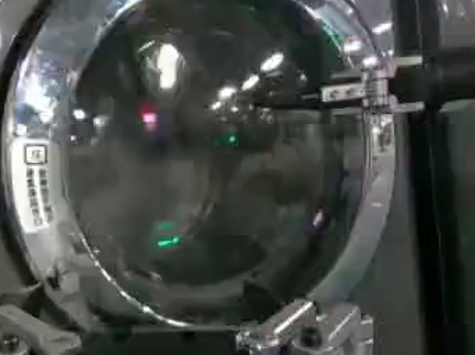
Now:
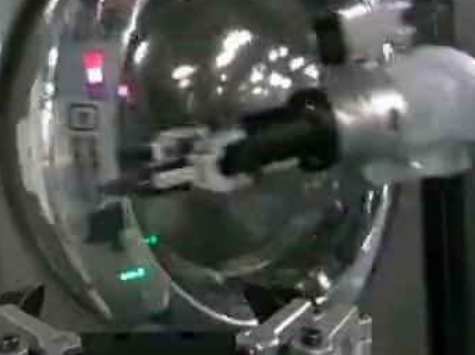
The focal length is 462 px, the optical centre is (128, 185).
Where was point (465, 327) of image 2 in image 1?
[465, 346]
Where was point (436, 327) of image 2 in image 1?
[434, 347]
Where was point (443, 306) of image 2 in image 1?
[441, 325]
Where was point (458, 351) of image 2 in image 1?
out of view
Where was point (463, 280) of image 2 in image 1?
[459, 298]
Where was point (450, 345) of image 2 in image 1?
out of view
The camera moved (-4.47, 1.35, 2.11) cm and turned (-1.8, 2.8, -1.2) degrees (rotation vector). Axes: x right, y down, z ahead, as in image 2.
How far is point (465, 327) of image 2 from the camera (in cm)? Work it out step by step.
In image 1: (465, 346)
Lens distortion: too large to triangulate
Depth by eye: about 65.0 cm
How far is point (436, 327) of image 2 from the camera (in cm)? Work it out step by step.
In image 1: (434, 347)
Lens distortion: small
With the camera's turn undone = (434, 347) rotated by (1.8, -2.8, 1.2) degrees = (396, 332)
Parallax in x = 396 - 436 = -40 px
Pixels from centre = 396 - 128 = 268 px
Depth = (focal length * move right - pixels from centre * move ahead) / parallax = (462 * (-4.47) - 268 * 2.11) / (-40) = (-2065.14 - 565.48) / (-40) = -2630.62 / (-40) = 65.8 cm
